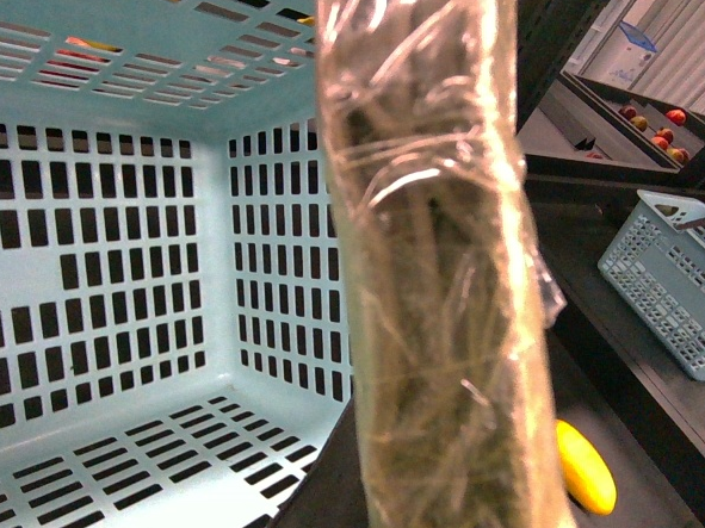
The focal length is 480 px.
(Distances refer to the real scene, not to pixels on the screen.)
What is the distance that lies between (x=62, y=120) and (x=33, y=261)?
0.080 meters

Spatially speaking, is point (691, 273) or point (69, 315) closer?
point (69, 315)

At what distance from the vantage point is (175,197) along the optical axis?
322mm

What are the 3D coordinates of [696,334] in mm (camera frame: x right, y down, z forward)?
(642, 131, 868)

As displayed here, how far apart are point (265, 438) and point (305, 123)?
192 mm

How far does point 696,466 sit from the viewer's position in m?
0.678

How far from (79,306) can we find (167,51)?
169 mm

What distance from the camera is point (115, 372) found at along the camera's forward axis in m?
0.308

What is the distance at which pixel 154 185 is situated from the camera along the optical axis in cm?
31.3

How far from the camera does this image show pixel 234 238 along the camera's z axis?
0.347m

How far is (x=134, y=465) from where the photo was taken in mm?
267

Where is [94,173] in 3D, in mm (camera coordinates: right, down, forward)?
(-154, -54, 286)

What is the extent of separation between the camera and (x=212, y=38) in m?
0.204

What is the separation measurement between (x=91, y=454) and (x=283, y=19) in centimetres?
25.8

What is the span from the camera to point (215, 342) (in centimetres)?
35.4

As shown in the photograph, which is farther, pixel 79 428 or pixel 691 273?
pixel 691 273

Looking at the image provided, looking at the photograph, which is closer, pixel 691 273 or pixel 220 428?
pixel 220 428
